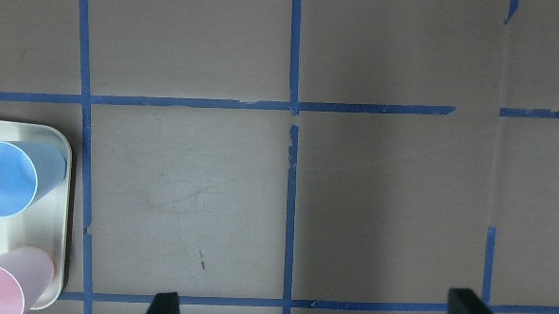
In which direction and by how much should the end effector translate sideways to align with the blue cup seen at <5, 180>? Tell me briefly.
Something like 31.3 centimetres left.
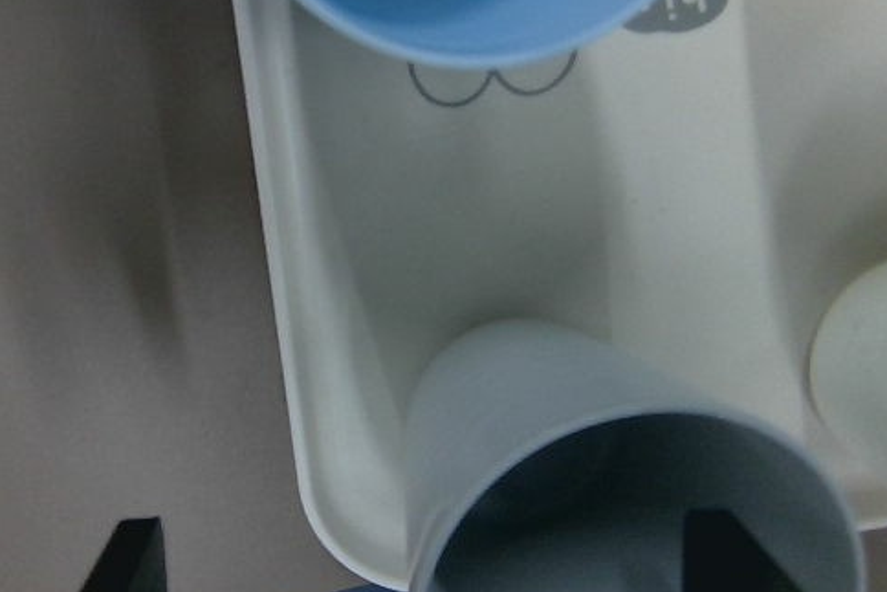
In which direction and by how much should the end effector translate sideways to align with the grey cup seen at <587, 521>? Tell me briefly.
Something like 4.5 centimetres right.
